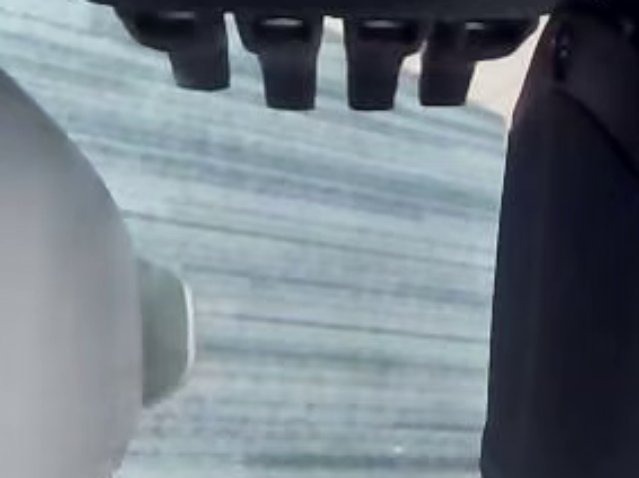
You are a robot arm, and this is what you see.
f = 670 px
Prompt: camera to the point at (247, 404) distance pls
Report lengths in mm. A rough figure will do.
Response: About 504 millimetres from the camera.

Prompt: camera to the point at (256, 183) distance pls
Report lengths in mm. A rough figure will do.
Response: About 544 millimetres from the camera.

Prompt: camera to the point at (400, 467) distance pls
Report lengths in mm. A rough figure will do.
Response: About 532 millimetres from the camera.

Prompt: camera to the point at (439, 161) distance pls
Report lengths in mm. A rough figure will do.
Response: About 606 millimetres from the camera.

